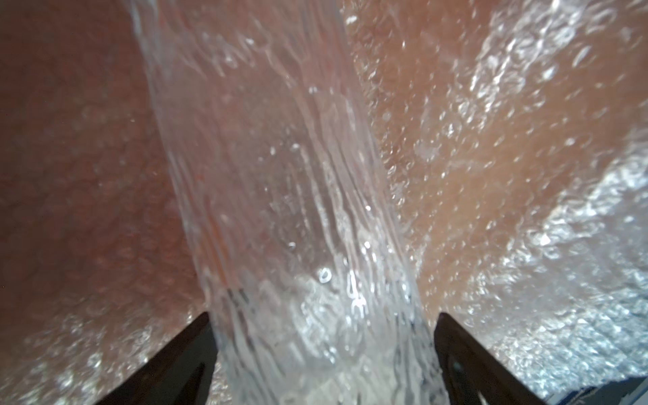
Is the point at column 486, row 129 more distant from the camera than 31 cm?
No
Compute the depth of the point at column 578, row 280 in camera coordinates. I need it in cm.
19.0
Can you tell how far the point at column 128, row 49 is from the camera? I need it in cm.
10.0
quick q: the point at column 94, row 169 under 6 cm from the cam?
No
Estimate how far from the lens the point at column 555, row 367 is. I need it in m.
0.195
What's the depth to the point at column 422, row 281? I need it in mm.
152
